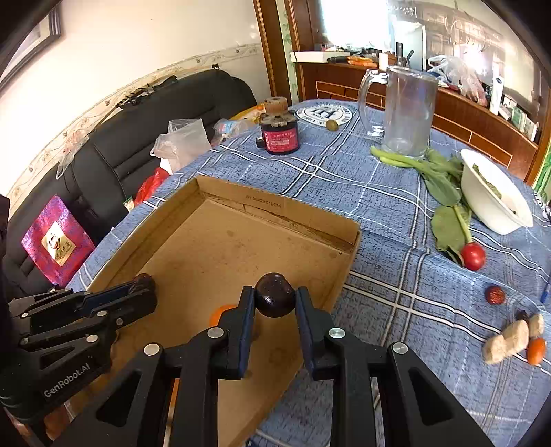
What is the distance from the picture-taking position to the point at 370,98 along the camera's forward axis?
26.56 inches

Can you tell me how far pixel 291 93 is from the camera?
1181 mm

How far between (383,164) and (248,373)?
0.308 metres

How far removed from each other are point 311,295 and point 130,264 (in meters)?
0.198

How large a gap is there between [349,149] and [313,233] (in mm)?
193

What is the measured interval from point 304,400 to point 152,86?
1.356m

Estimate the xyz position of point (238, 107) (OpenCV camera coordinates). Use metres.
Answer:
(-0.189, -0.724, 1.008)

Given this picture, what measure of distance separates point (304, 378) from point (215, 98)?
3.938 feet

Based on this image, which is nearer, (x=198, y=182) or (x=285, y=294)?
(x=285, y=294)

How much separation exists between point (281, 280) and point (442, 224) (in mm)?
204

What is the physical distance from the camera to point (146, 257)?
0.218 meters

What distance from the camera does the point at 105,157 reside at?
0.693 metres

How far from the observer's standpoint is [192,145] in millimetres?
633

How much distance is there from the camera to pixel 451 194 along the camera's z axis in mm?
195

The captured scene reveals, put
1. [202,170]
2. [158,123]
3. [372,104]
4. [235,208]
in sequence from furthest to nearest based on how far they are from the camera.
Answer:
[158,123] → [372,104] → [202,170] → [235,208]

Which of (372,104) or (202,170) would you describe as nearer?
(202,170)

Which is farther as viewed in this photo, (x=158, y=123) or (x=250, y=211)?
(x=158, y=123)

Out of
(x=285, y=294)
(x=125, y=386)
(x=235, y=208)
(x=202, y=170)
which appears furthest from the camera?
(x=202, y=170)

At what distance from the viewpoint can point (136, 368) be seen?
0.051 meters

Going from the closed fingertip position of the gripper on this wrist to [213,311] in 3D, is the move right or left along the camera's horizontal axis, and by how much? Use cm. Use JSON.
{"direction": "left", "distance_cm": 5.2}

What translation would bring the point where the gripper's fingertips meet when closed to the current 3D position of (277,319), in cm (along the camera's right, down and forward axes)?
(0.3, 3.0, 3.0)

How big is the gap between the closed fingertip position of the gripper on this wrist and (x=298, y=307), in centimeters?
2.7

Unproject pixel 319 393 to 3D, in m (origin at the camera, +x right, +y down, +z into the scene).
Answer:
(0.035, 0.113, 0.120)

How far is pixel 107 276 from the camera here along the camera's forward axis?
0.588ft

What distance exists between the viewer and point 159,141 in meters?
0.571

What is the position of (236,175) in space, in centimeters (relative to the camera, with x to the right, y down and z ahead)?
(-4.9, -8.6, 28.2)

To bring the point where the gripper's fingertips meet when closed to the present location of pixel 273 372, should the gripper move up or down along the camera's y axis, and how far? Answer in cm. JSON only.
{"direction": "down", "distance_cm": 6.4}
